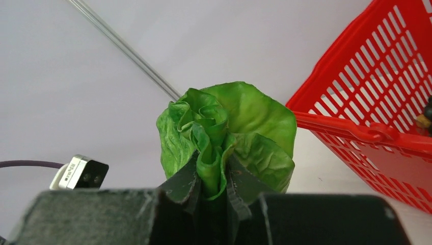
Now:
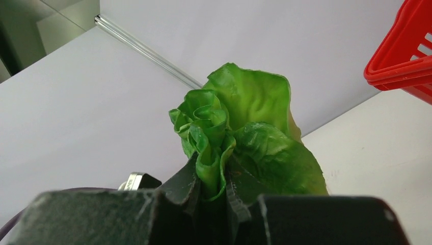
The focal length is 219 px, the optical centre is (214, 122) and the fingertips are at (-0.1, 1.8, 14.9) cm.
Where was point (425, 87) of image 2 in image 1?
[322, 134]
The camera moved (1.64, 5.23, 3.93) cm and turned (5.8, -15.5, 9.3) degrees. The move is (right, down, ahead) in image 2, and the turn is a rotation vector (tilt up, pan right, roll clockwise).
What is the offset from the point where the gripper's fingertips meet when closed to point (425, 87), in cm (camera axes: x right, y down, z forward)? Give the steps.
Match in image 1: (322, 134)
Lens distortion: small
Corrected for the turn = (322, 134) rotated by (-5.8, 15.5, -9.3) degrees = (413, 134)
Parallax in y = 134 - 87 = 47 px
Pixels from centre = 134 - 122 = 12 px
Depth = (focal length * move down - pixels from centre * move ahead) / parallax = (219 * 5.23 - 12 * 3.93) / 47 = (1145.37 - 47.16) / 47 = 1098.21 / 47 = 23.4 cm
Right of the camera ≈ 23.1 cm
Down from the camera ≈ -3.8 cm
Offset = (right, down, depth) - fingertips = (23.1, -3.8, 23.4) - (-0.1, 1.8, 14.9) = (23.2, -5.6, 8.5) cm
Is that point where the fingertips would close? no
